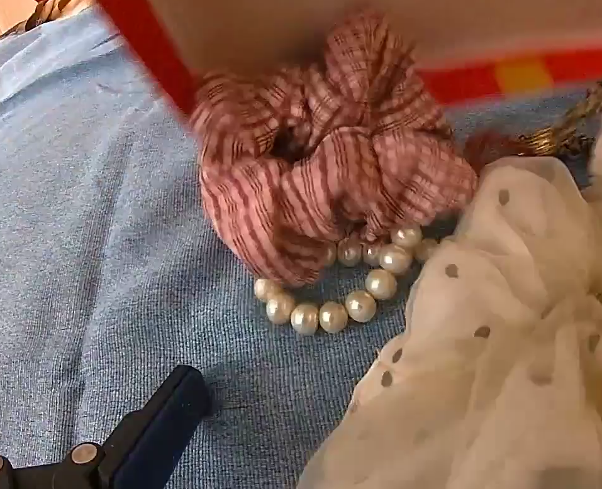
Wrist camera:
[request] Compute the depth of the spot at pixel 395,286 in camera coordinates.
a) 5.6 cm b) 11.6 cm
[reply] b)
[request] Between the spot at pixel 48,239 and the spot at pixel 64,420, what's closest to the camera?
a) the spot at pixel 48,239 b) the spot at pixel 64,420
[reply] b)
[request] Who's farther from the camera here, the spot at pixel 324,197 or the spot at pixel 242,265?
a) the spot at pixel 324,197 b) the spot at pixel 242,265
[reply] b)
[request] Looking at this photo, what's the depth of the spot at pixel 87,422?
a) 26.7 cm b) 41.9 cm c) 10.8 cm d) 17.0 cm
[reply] c)
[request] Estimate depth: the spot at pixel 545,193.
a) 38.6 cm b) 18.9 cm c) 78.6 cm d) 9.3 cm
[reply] d)
